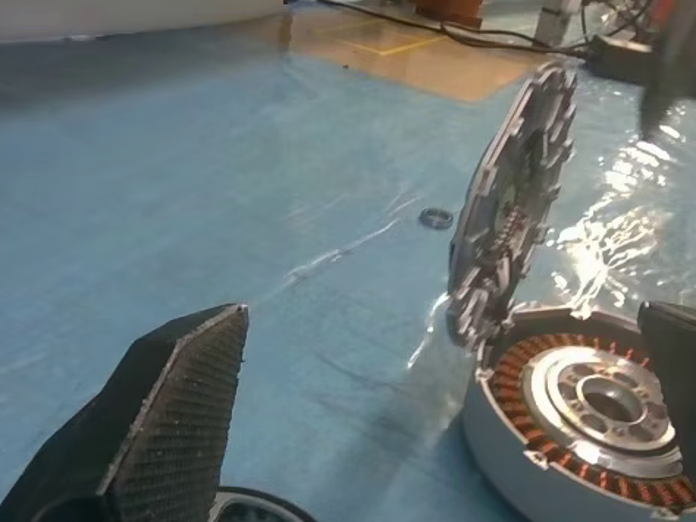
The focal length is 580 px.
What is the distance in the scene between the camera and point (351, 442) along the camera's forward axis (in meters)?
0.198

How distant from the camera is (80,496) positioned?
2.26 inches

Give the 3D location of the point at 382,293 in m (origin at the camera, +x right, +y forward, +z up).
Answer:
(0.017, 0.277, -0.016)

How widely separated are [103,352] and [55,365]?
17 mm

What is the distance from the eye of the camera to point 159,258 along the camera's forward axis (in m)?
0.282

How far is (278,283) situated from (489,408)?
0.129 m

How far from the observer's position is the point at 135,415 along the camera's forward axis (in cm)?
6.6

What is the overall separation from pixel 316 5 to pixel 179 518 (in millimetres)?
1045

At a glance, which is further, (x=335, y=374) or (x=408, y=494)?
(x=335, y=374)

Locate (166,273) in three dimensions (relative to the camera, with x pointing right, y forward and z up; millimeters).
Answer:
(-84, 272, -6)

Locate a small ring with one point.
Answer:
(438, 219)

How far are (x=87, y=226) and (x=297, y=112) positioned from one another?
24.4cm

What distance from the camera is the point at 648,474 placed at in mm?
168

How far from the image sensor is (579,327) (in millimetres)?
225

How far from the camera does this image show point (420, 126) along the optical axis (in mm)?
510

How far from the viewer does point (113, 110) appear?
1.467ft

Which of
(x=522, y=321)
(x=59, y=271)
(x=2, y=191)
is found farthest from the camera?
(x=2, y=191)

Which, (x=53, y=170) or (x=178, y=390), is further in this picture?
(x=53, y=170)
